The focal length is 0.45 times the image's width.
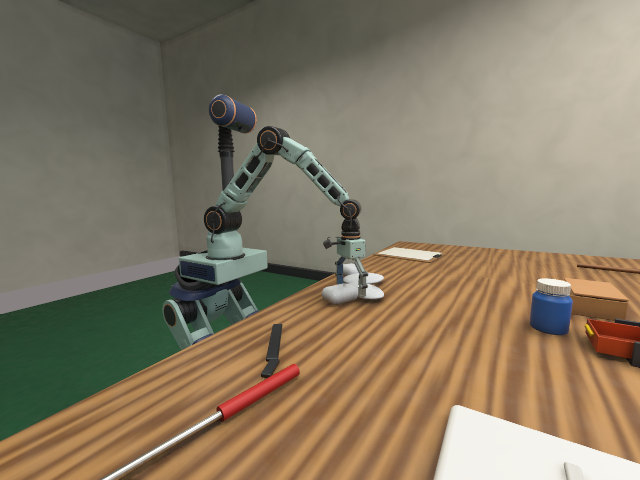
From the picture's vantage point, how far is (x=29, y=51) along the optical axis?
3.649m

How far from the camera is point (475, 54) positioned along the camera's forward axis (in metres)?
2.748

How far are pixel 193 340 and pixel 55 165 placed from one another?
14.230ft

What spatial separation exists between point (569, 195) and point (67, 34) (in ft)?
19.881

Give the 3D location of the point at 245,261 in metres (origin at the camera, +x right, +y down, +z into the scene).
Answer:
(-0.293, 0.084, 1.183)

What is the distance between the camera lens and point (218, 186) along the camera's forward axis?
15.589ft

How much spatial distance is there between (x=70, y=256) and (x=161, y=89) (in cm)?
300.1

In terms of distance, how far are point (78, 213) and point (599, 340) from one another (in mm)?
5349

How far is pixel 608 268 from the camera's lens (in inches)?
53.68

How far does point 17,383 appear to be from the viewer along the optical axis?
73.73 inches

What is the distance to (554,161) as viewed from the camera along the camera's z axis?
2.568 m

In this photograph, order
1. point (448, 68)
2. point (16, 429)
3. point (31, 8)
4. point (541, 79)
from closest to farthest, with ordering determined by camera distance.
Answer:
1. point (16, 429)
2. point (541, 79)
3. point (448, 68)
4. point (31, 8)

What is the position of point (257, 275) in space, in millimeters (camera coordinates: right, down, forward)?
(-873, 496, 4203)

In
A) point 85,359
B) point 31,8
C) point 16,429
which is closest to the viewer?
point 16,429

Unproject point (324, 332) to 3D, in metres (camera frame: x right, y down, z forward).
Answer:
(0.012, 0.251, 0.816)

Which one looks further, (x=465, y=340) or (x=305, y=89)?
(x=305, y=89)

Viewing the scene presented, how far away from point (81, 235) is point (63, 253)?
0.316m

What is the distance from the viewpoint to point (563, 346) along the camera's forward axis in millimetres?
728

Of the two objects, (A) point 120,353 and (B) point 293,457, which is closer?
(B) point 293,457

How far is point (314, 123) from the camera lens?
12.160ft

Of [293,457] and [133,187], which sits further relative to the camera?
[133,187]

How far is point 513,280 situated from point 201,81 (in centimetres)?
498.6

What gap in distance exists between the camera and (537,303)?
801 millimetres
